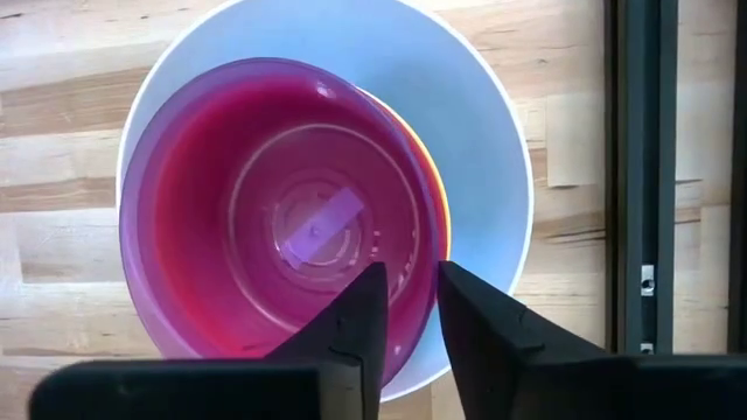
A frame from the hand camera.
To aim the arm at the white bowl @ [377, 41], jog it 11 mm left and 66 mm up.
For the fingertips to be even with the white bowl @ [377, 41], the arm must advance 55 mm.
